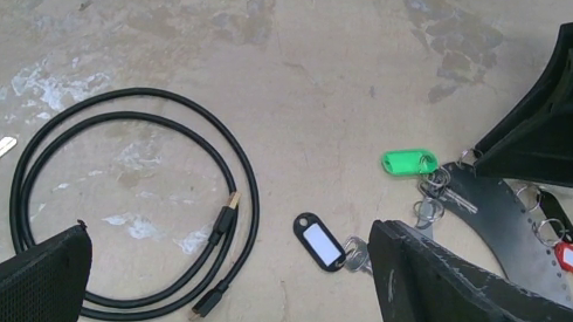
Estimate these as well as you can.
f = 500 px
Query: In the camera image, which way does the gripper travel when it goes straight from the black tag at (310, 230) over to the green key at (407, 162): left or right?
Result: Right
Query: If you widened the canvas to add room next to the green key at (407, 162) on the side away from the black tag at (310, 230), which edge would you extend, right or left?
Result: Right
